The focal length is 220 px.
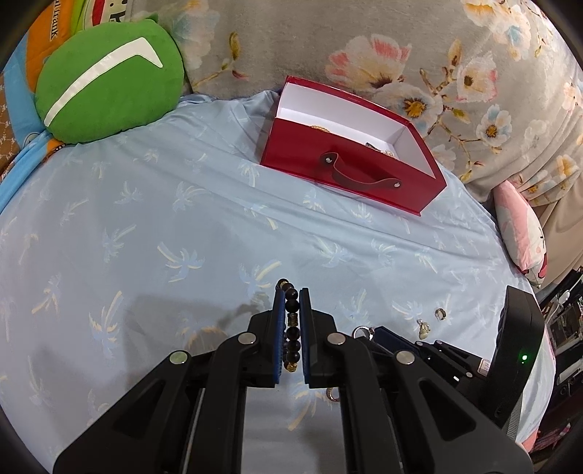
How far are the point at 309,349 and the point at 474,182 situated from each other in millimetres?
850

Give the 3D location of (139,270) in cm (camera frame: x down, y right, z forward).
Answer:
(3.2, -14.3, 17.4)

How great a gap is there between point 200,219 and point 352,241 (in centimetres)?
18.7

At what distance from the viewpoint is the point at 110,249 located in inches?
6.84

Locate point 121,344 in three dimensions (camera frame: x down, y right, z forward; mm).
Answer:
(87, -137, 126)

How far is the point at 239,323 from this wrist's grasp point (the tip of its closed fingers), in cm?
7.4

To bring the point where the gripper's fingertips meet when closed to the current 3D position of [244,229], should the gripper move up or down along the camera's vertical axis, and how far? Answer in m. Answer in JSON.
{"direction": "up", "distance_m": 0.043}

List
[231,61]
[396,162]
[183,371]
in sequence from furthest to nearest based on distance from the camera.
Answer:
1. [231,61]
2. [396,162]
3. [183,371]

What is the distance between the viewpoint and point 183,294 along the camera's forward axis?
0.578 ft

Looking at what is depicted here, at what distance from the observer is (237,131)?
0.373m

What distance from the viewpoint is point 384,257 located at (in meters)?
0.283

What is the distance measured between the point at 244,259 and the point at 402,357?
0.593ft

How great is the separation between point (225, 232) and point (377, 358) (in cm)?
20.1

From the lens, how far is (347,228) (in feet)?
0.972

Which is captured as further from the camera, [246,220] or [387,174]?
[387,174]

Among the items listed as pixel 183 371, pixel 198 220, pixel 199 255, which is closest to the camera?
pixel 183 371

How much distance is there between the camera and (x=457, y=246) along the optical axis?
0.386 meters

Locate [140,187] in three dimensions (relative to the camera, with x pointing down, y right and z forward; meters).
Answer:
(-0.063, -0.196, 0.237)

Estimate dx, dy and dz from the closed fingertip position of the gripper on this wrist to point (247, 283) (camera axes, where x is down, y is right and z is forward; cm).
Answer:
(0.8, -4.1, 7.4)

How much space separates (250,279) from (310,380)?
0.491ft

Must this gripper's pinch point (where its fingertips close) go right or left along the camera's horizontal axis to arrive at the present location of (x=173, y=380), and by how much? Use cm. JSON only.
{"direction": "left", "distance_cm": 3.6}

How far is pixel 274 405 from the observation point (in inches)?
5.40

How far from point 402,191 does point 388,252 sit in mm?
140

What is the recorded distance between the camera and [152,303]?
0.160 meters

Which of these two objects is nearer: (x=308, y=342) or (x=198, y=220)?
(x=308, y=342)

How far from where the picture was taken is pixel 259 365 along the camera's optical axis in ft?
0.222

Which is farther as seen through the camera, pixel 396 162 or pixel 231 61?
pixel 231 61
